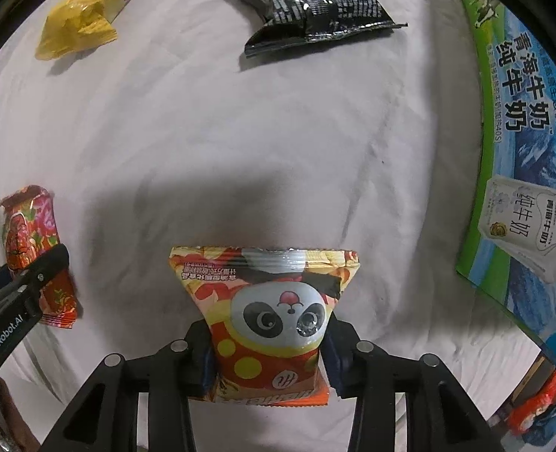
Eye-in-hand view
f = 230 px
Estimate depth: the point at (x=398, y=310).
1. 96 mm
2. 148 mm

2

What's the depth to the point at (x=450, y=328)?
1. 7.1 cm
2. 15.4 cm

2

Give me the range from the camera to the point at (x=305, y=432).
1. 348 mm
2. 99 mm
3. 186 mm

3

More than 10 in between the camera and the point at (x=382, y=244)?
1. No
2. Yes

1

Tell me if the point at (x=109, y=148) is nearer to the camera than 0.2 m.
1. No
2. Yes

2

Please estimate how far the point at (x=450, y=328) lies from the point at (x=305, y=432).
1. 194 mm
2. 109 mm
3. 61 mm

1

